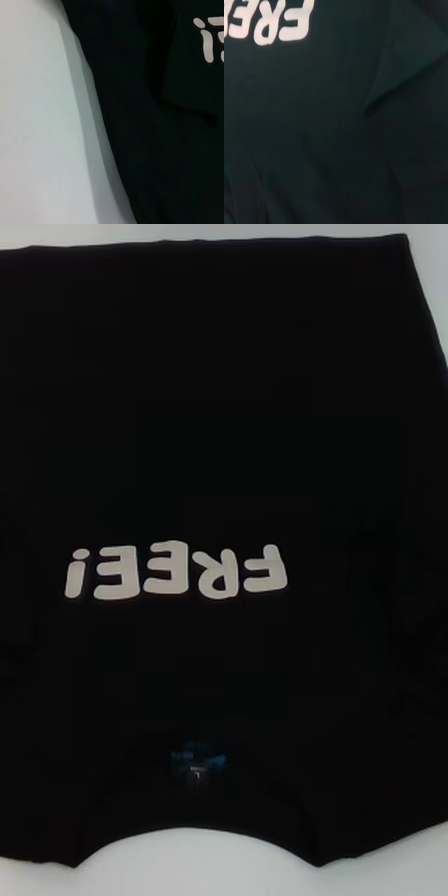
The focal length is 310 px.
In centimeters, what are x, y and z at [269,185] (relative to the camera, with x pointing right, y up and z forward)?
(-5.6, -6.1, 26.4)

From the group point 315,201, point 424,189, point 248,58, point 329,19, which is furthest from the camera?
point 248,58

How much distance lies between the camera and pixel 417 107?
215 millimetres

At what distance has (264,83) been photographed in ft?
0.98

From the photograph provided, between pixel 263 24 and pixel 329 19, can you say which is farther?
pixel 263 24

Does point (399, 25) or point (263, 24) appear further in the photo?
point (263, 24)

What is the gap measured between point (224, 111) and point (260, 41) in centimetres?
7.9

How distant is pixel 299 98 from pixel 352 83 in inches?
2.02

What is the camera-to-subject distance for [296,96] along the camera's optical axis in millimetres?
274

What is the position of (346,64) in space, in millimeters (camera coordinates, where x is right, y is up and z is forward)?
(9, 39, 255)

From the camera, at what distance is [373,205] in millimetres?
215

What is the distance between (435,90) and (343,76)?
75 millimetres

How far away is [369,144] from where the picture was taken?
0.23 metres

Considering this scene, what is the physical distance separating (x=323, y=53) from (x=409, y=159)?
0.388ft

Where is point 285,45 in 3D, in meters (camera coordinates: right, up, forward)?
(-0.048, 0.063, 0.297)

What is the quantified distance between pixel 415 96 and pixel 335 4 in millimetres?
117

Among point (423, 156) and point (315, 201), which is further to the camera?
point (315, 201)

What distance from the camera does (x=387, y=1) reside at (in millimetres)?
250

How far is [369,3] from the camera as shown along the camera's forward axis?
0.847 ft

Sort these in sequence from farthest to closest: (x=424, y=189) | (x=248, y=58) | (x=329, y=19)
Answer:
(x=248, y=58) > (x=329, y=19) > (x=424, y=189)

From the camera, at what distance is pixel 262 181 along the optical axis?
268mm

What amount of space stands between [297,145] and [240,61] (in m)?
0.12

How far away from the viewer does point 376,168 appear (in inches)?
8.66
